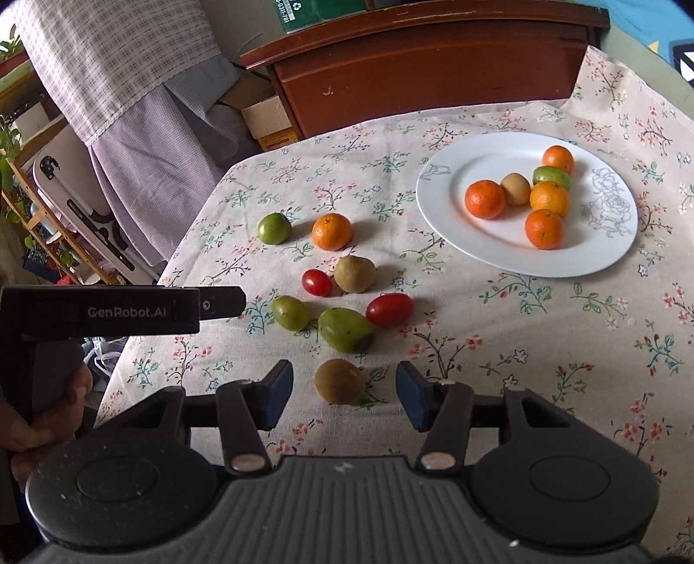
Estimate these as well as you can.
Taking the brown kiwi as the reference, is the white plate at (443, 191) closer or farther from the camera's point of view?
farther
With the gripper camera view in mind, would the brown fruit at (355, 273) be narrower than 2 centimeters?
nope
To put the green fruit at (274, 228) where the white plate at (443, 191) is, should it go right or left in the photo?
right
To reach the brown kiwi in this image, which way should the white plate at (443, 191) go vertically?
down
